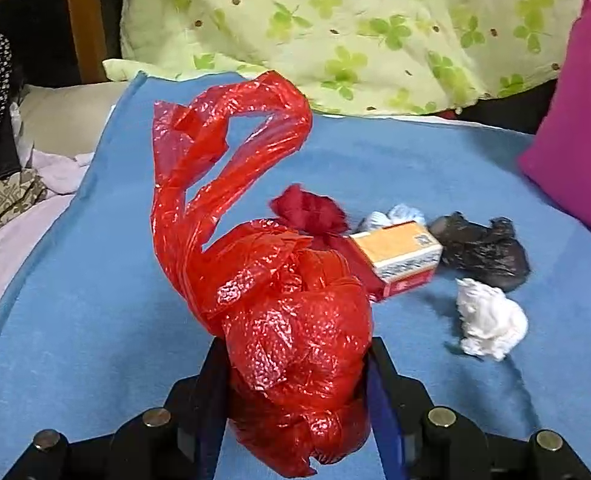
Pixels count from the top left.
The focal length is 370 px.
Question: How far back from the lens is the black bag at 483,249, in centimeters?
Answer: Around 31.8 cm.

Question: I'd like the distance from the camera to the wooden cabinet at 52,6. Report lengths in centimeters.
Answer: It's 62.1 cm away.

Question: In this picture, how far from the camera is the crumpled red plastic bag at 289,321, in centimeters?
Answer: Somewhere near 9.4 cm.

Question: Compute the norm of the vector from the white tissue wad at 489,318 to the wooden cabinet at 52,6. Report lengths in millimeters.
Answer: Straight line: 1036 mm.

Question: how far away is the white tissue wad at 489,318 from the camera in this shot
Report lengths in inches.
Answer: The depth is 10.6 in.

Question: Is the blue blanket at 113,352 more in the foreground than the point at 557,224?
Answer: Yes

